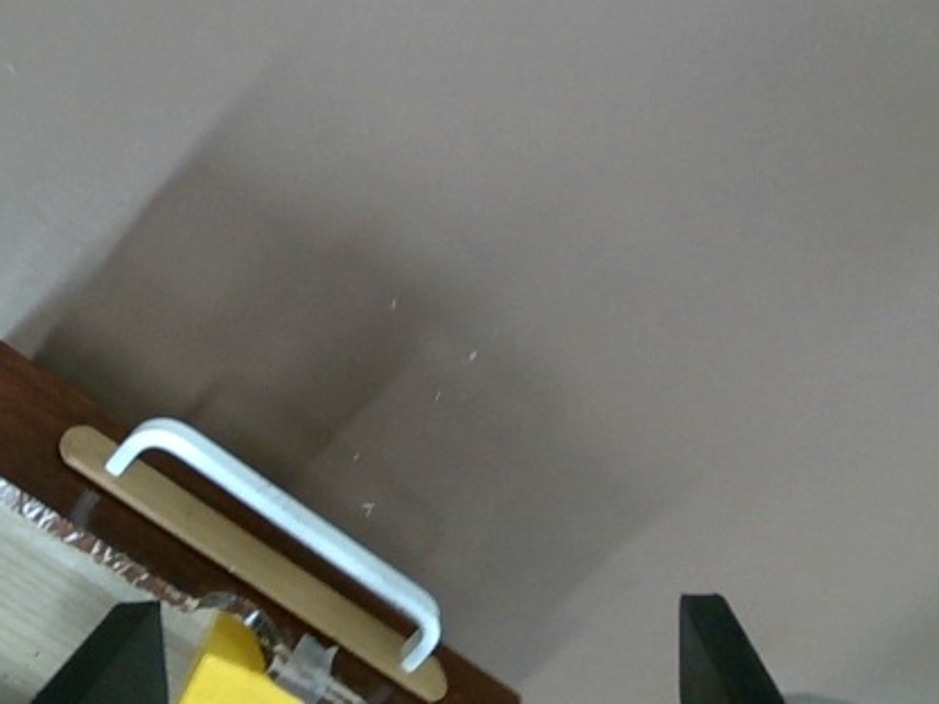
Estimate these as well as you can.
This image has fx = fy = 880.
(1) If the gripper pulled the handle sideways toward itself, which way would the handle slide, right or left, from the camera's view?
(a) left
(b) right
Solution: b
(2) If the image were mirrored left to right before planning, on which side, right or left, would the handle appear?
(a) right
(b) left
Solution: a
